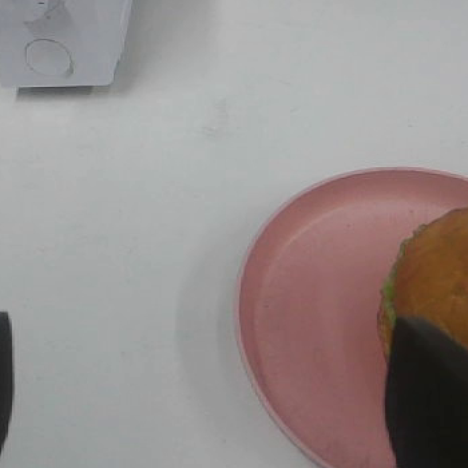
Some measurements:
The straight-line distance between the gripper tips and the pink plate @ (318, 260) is 302 millimetres.
